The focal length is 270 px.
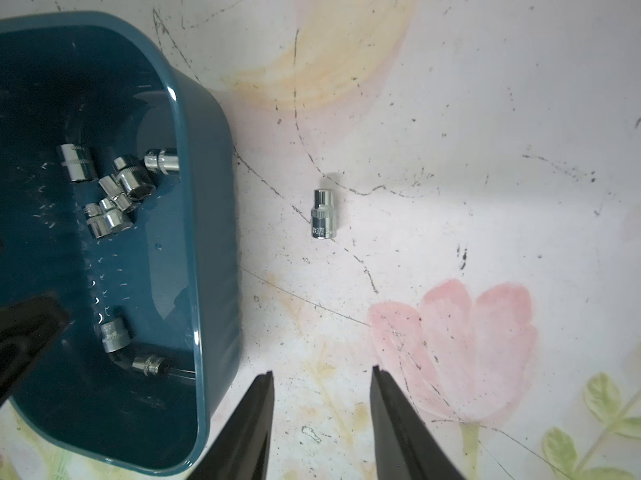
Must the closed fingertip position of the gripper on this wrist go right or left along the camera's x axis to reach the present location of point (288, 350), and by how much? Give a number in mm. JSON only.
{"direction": "left", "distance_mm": 25}

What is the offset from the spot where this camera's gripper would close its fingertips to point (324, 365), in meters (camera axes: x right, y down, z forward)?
(0.003, 0.040, 0.112)

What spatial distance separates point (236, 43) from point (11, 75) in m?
0.138

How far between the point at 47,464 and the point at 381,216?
1.515 feet

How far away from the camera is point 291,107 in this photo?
0.569 ft

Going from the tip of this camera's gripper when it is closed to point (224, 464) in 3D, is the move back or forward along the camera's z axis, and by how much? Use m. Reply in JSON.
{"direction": "back", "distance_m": 0.037}

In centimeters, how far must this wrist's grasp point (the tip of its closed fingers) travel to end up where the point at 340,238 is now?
10.3

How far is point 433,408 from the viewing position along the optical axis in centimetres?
19.7

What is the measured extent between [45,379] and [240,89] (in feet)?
0.827

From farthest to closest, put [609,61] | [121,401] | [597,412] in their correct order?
[121,401] → [597,412] → [609,61]

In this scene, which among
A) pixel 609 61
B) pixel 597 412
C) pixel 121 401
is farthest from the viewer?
pixel 121 401

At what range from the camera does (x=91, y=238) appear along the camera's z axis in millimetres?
227

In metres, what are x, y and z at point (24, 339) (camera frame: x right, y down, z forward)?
(-0.109, 0.034, 0.099)

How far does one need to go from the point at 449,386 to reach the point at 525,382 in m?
0.047

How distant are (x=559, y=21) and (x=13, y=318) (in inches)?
10.55

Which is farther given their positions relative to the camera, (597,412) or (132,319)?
(132,319)

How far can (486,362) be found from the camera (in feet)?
0.596

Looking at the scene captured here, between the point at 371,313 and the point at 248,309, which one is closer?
the point at 371,313

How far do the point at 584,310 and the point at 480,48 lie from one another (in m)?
0.155

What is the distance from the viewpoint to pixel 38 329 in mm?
102

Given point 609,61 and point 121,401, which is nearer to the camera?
point 609,61

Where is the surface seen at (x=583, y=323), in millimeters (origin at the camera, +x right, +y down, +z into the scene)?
(158, 47, 164)

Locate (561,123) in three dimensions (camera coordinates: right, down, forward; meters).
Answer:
(0.130, -0.059, 0.146)

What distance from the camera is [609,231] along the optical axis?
5.97 inches

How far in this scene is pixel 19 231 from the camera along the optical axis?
18.9 centimetres

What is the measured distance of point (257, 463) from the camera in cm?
7.7

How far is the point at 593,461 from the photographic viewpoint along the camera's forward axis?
18.0 centimetres
